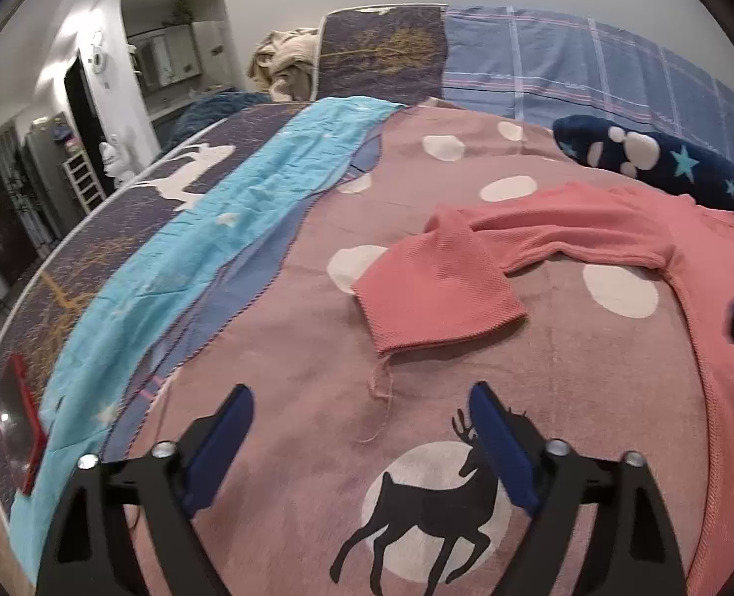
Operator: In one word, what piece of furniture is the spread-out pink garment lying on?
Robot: bed
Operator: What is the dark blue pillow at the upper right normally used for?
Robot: resting the head on
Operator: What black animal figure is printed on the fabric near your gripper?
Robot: a deer with antlers
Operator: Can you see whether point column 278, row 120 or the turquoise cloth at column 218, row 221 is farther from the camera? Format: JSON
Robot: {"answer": "point column 278, row 120"}
